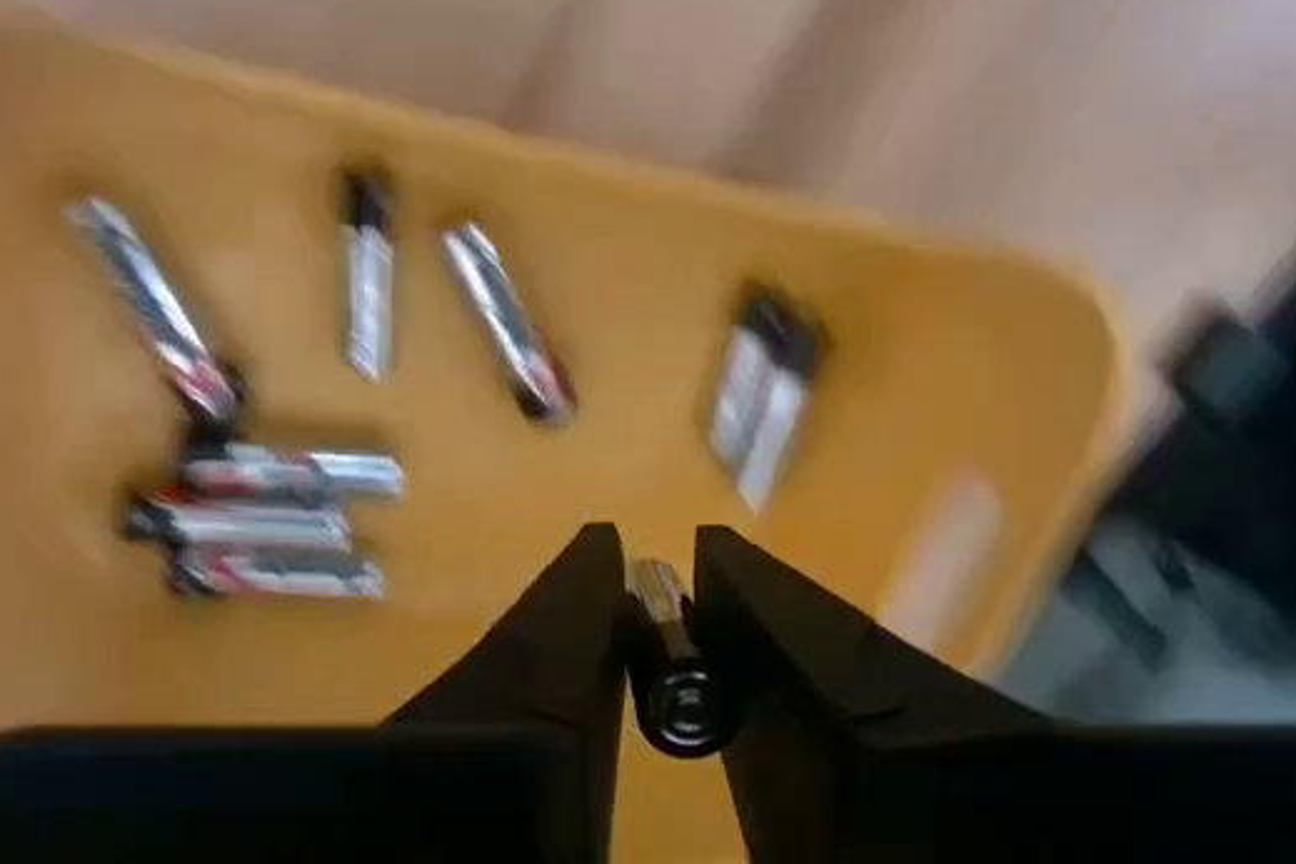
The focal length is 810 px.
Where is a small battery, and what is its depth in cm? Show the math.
Pixel: (211, 568)
Edges: (170, 569), (380, 573)
Apparent span = sqrt((380 - 170)**2 + (573 - 569)**2) = 210 px
Actual span ~ 4.6 cm
Depth = focal length * actual span / apparent span = 810 * 4.6 / 210 = 17.7 cm
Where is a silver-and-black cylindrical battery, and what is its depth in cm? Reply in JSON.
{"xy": [682, 700], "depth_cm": 7.8}
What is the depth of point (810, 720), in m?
0.061
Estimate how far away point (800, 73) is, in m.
0.180
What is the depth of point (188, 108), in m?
0.151
